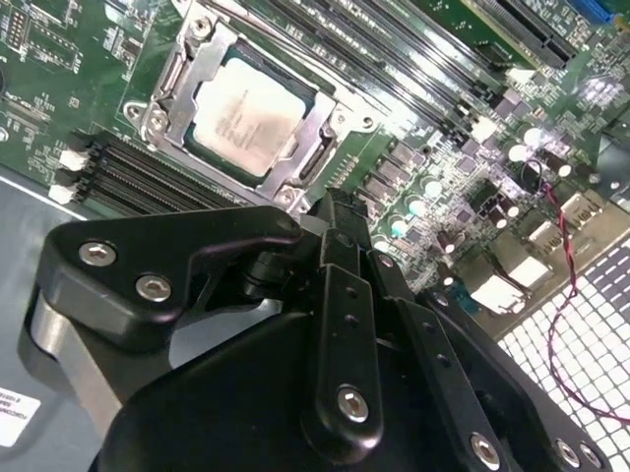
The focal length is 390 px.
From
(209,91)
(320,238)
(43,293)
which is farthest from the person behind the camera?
(209,91)

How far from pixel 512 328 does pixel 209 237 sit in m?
0.173

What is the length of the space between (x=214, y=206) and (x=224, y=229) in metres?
0.114

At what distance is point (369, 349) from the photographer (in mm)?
76

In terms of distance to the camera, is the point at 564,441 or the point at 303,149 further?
the point at 303,149

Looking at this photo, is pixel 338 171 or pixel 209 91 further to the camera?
pixel 338 171

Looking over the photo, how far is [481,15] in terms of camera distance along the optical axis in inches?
5.15

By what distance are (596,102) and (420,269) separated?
0.377ft

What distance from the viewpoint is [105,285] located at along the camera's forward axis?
0.211 ft

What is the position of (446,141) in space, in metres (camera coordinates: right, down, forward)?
(0.063, -0.044, 0.185)

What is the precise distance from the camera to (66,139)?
0.188 m

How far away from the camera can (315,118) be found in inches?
6.83

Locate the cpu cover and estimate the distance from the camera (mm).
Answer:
[318,146], 181 mm

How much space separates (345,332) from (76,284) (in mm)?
49

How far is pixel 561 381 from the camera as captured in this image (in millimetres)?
161

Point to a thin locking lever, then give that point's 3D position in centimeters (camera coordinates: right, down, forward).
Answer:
[172, 71], at (-6.0, -7.0, 16.6)

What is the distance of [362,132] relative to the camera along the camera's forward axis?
183 mm

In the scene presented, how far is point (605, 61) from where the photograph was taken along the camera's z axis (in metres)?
0.166

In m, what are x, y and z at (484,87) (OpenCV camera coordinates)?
(0.074, -0.064, 0.167)
